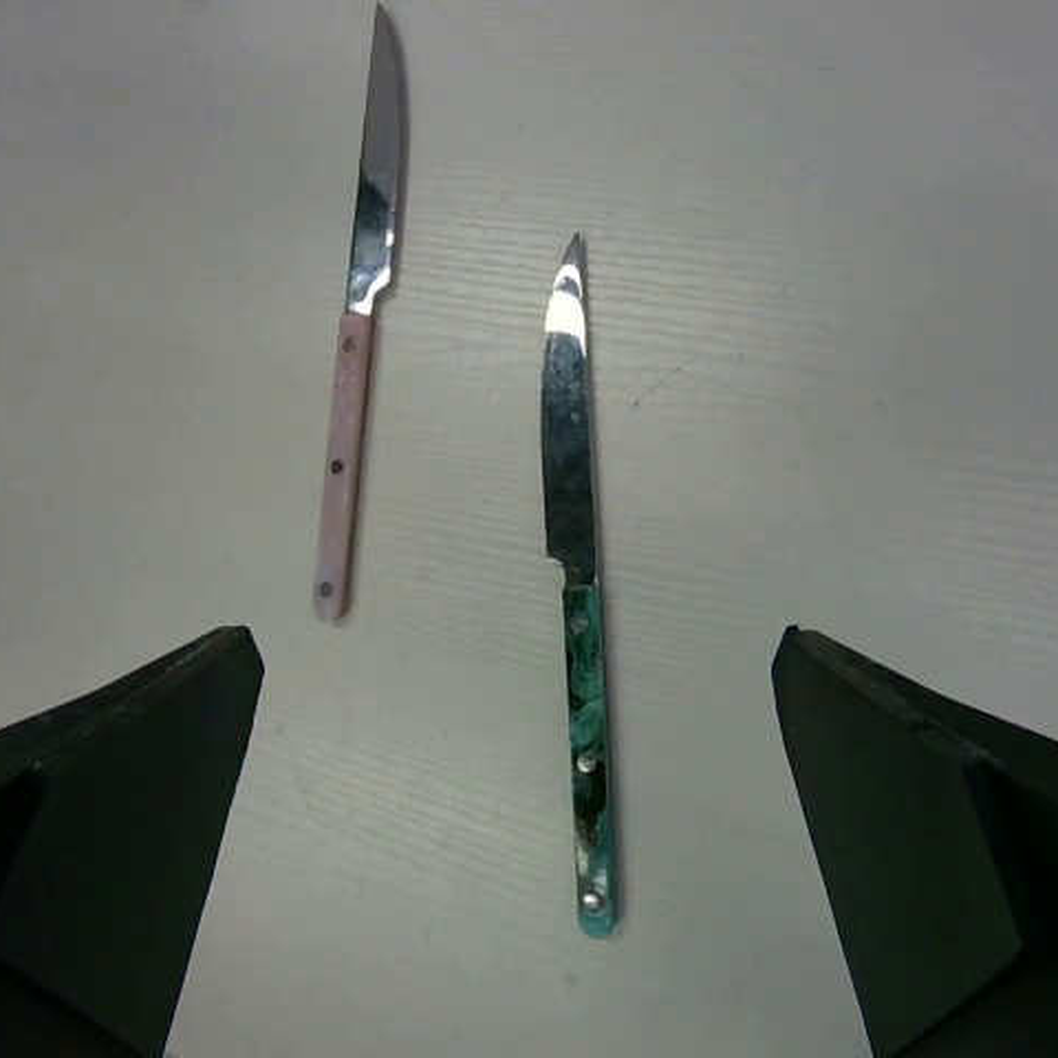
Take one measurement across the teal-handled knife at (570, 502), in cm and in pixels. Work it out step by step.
True size ≈ 22.4 cm
Endpoints: (559, 268), (592, 935)
Apparent size = sqrt((592 - 559)^2 + (935 - 268)^2) = 668 px
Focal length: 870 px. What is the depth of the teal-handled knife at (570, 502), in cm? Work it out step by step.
Depth = focal length * true size / apparent size = 870 * 22.4 / 668 = 29.2 cm
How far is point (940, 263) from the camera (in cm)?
25.8
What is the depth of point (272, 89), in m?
0.347
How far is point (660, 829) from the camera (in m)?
0.281
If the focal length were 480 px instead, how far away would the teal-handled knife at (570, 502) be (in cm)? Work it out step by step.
Depth = focal length * true size / apparent size = 480 * 22.4 / 668 = 16.1 cm
